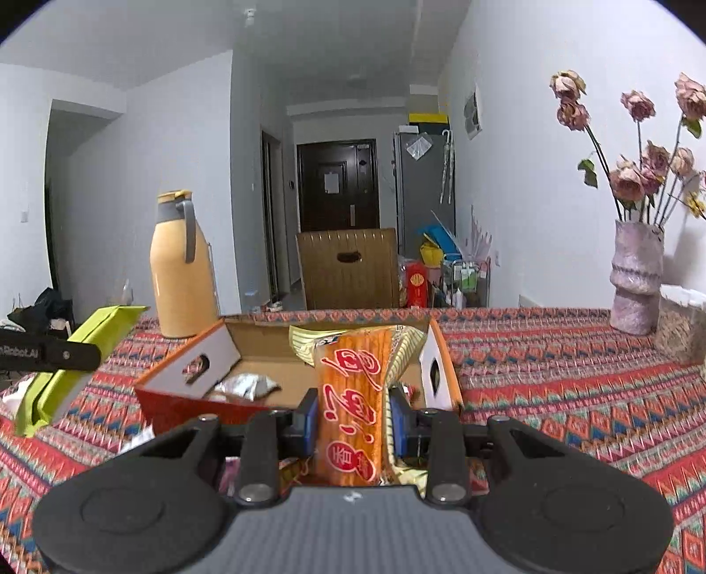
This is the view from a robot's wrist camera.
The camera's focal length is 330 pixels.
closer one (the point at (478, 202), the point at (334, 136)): The point at (478, 202).
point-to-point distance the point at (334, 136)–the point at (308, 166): 0.60 m.
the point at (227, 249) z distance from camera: 2.69 m.
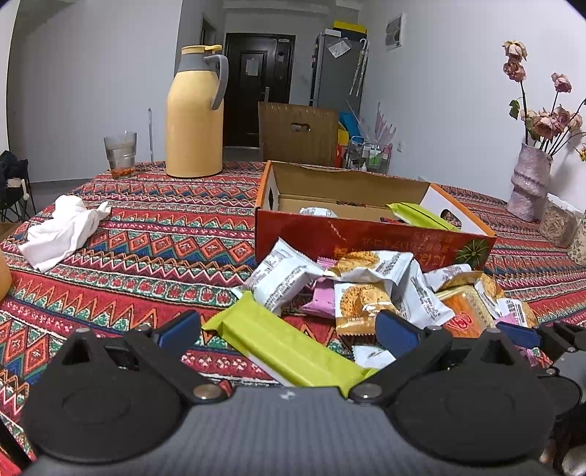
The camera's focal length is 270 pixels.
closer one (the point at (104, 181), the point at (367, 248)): The point at (367, 248).
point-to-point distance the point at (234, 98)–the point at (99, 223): 4.58 m.
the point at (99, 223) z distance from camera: 0.36 m.
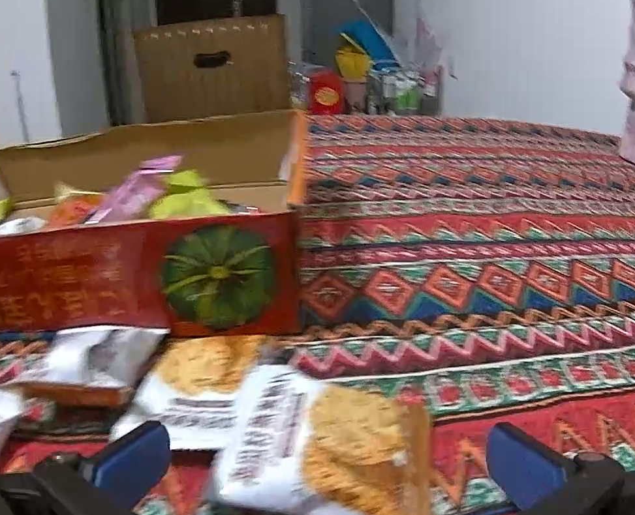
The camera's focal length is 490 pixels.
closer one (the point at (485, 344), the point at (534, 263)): The point at (485, 344).
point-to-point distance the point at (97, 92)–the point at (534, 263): 3.36 m.
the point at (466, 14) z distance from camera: 1.56 m.
